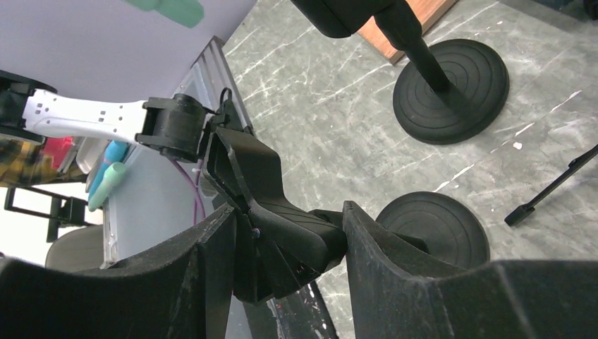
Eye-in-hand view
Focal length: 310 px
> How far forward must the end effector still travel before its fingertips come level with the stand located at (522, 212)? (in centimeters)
5.1 cm.
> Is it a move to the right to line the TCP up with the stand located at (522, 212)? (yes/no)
Yes.
